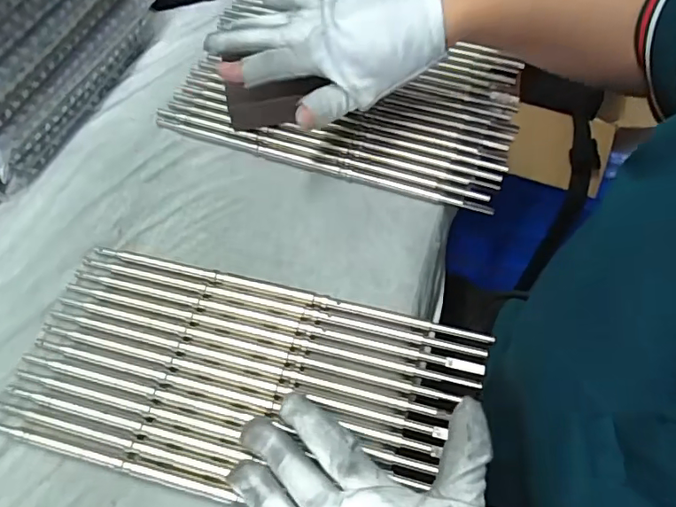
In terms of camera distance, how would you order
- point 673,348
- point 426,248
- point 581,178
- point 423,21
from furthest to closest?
point 581,178
point 426,248
point 423,21
point 673,348

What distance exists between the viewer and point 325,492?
0.842 feet

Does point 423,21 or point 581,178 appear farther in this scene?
point 581,178

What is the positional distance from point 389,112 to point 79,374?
0.281 metres

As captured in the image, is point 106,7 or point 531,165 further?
point 531,165

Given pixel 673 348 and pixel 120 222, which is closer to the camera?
pixel 673 348

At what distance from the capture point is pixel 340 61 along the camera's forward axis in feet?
1.090

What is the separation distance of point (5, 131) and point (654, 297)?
399mm

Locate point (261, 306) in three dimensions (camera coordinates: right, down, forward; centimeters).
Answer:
(-4.7, 3.3, 33.2)

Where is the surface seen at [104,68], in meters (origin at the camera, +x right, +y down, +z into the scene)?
(-0.192, -0.152, 0.438)

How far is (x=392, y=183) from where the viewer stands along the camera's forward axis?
381 mm

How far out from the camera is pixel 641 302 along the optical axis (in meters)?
0.234

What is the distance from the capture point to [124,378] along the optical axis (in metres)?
0.312

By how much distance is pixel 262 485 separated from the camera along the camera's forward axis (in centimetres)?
26.5

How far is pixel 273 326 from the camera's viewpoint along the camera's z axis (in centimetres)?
32.5

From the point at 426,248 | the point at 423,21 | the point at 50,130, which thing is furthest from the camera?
the point at 50,130

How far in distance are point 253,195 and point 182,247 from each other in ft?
0.206

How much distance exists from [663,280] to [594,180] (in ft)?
1.508

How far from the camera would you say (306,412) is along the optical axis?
279 millimetres

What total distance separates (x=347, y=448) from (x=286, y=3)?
1.045 feet

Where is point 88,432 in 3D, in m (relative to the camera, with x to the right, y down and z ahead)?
(-0.139, 0.100, 0.297)

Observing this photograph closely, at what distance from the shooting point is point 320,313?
1.077 ft
